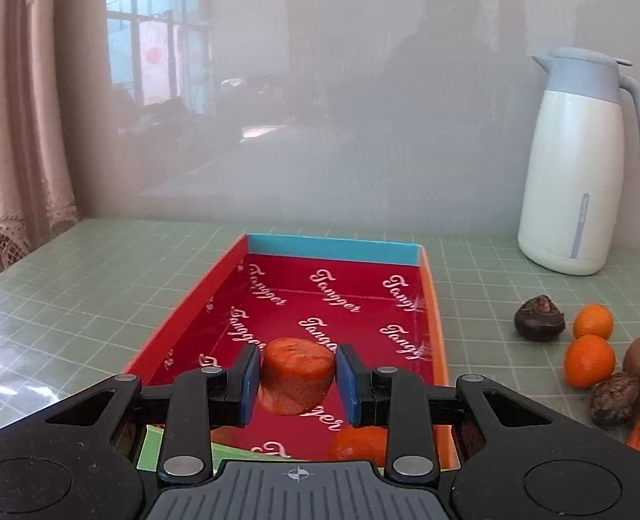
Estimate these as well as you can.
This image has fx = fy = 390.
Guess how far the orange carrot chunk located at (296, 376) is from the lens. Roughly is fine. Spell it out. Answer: Thirteen centimetres
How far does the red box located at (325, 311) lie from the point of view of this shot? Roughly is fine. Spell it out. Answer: Thirty-four centimetres
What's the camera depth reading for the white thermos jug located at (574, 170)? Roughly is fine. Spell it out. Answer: Thirty-six centimetres
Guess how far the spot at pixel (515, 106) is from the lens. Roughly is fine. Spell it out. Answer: Forty-five centimetres
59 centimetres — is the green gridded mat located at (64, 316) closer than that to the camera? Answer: Yes
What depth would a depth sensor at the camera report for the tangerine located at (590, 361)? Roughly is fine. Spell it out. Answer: Twenty-two centimetres
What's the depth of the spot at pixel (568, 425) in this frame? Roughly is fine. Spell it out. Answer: Seven centimetres
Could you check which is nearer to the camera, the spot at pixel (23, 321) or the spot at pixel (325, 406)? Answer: The spot at pixel (325, 406)
